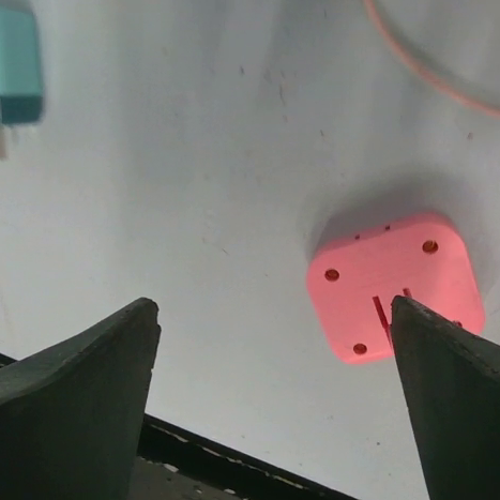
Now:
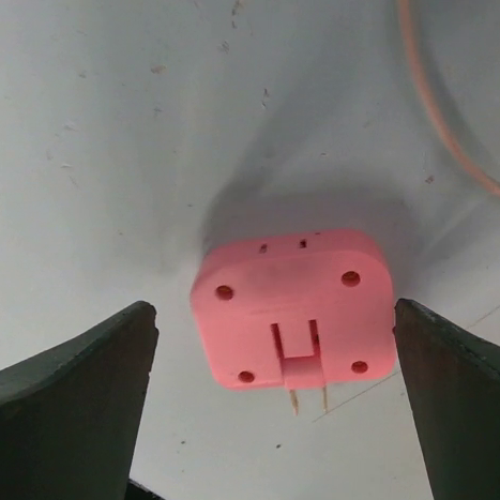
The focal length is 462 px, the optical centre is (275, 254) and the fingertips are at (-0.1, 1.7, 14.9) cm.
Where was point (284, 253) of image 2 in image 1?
[372, 236]
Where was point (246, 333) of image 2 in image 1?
[353, 308]
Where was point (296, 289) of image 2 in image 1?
[387, 264]
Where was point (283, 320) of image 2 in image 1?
[381, 292]
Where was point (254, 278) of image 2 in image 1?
[352, 260]
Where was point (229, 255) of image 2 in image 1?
[332, 246]
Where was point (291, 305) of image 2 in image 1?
[386, 278]
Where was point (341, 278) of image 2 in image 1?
[421, 248]
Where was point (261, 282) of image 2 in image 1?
[359, 262]
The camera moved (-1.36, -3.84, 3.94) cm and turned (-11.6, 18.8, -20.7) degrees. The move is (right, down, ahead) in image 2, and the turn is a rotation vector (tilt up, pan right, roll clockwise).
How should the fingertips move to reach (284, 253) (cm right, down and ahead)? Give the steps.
In image 1: (372, 236)
Lens distortion: small
Without the rotation = (372, 236) rotated by (11.6, -18.8, 20.7) degrees = (239, 151)
Shift in y = 151 - 253 = -102 px
Pixels from centre = 151 - 254 = -103 px
Depth = (focal length * move down - pixels from centre * move ahead) / shift = (462 * (-3.84) - (-103) * 3.94) / (-102) = (-1774.08 - (-405.82)) / (-102) = -1368.26 / (-102) = 13.4 cm
Right of the camera = (x - centre x) * depth / focal length = (284 - 275) * 13.4 / 462 = 0.3 cm
Down from the camera = (y - centre y) * depth / focal length = (253 - 254) * 13.4 / 462 = 0.0 cm
Offset = (right, down, depth) - fingertips = (0.3, 0.0, 13.4) - (-0.1, 1.7, 14.9) = (0.4, -1.7, -1.5) cm
Between the fingers? no
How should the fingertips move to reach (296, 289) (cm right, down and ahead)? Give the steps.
In image 1: (387, 264)
Lens distortion: small
Without the rotation = (387, 264) rotated by (11.6, -18.8, 20.7) degrees = (243, 183)
Shift in y = 183 - 289 = -106 px
Pixels from centre = 183 - 254 = -71 px
Depth = (focal length * move down - pixels from centre * move ahead) / shift = (462 * (-3.84) - (-71) * 3.94) / (-106) = (-1774.08 - (-279.74)) / (-106) = -1494.34 / (-106) = 14.1 cm
Right of the camera = (x - centre x) * depth / focal length = (296 - 275) * 14.1 / 462 = 0.6 cm
Down from the camera = (y - centre y) * depth / focal length = (289 - 254) * 14.1 / 462 = 1.1 cm
Offset = (right, down, depth) - fingertips = (0.6, 1.1, 14.1) - (-0.1, 1.7, 14.9) = (0.7, -0.6, -0.8) cm
Between the fingers? maybe
